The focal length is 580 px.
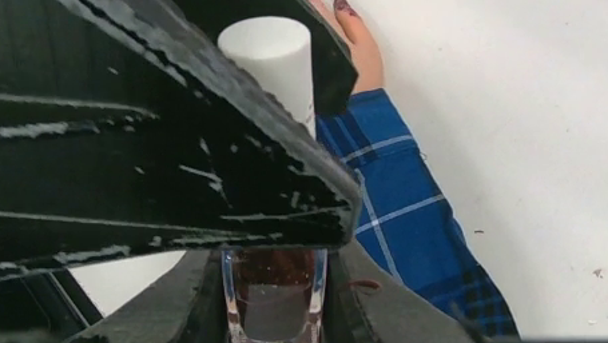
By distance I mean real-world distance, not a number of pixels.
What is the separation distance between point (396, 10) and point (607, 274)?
9.46 inches

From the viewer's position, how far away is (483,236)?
0.361 metres

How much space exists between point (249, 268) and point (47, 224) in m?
0.037

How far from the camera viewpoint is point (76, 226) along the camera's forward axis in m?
0.086

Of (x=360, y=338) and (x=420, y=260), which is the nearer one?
(x=360, y=338)

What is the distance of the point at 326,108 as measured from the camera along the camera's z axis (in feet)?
0.428

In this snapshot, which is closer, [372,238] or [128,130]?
[128,130]

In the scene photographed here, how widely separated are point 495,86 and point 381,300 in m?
0.344

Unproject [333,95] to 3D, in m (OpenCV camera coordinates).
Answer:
(0.006, -0.017, 0.128)

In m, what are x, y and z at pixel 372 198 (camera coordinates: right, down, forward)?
(0.038, 0.015, 0.331)

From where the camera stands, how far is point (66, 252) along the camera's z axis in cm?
8.4

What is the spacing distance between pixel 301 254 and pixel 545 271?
0.281m

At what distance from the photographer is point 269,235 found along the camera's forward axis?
3.54 inches

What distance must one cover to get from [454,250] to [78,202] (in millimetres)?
268

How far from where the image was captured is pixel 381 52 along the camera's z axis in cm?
43.7

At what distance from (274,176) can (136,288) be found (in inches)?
13.74

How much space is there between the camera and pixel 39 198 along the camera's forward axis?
8.3cm

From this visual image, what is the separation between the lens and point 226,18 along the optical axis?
0.118 meters

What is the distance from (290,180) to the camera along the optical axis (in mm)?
83

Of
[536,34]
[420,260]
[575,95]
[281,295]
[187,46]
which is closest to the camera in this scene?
[187,46]

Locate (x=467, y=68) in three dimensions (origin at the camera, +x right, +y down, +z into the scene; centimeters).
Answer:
(11.6, -7.3, 41.4)

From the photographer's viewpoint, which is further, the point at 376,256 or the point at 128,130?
the point at 376,256

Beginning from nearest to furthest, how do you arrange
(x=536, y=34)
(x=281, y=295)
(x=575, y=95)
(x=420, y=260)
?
1. (x=281, y=295)
2. (x=420, y=260)
3. (x=575, y=95)
4. (x=536, y=34)
